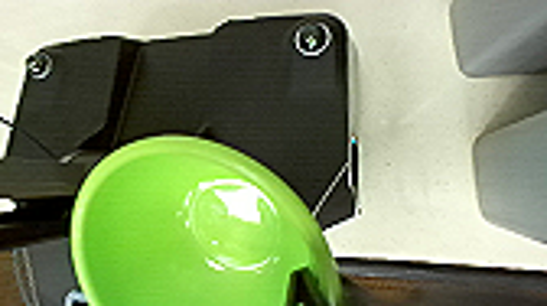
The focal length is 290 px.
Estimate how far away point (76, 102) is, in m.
0.563
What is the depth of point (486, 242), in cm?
64.2
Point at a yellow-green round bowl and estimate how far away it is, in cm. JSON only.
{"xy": [203, 236], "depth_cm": 16.1}
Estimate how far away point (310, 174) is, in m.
0.421
